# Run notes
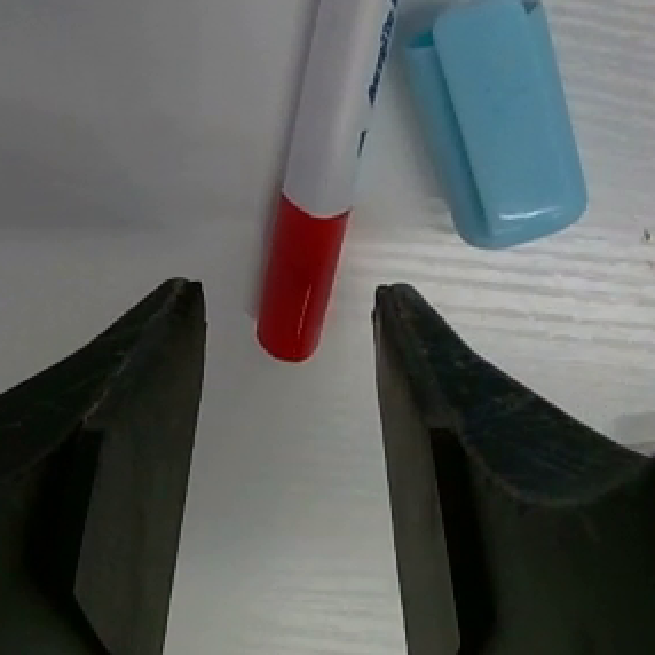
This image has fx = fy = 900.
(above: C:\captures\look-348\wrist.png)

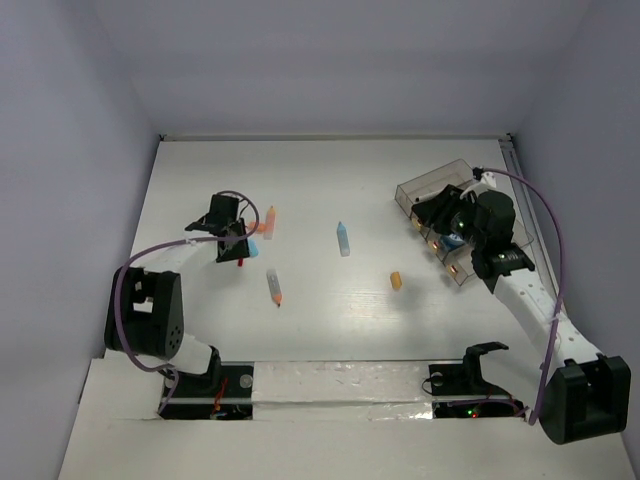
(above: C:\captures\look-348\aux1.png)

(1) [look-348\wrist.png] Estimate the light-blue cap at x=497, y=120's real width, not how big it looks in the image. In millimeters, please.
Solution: 24mm, roughly.
